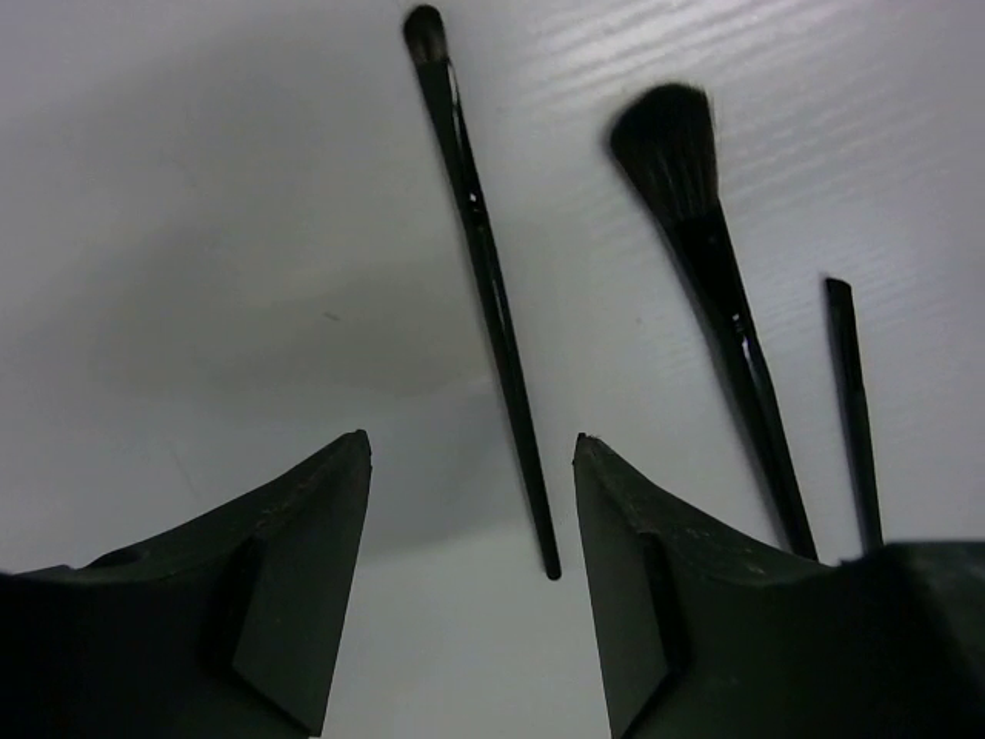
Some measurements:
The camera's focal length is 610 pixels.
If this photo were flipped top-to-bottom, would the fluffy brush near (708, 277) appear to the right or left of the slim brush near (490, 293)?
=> right
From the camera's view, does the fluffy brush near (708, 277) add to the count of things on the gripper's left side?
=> no
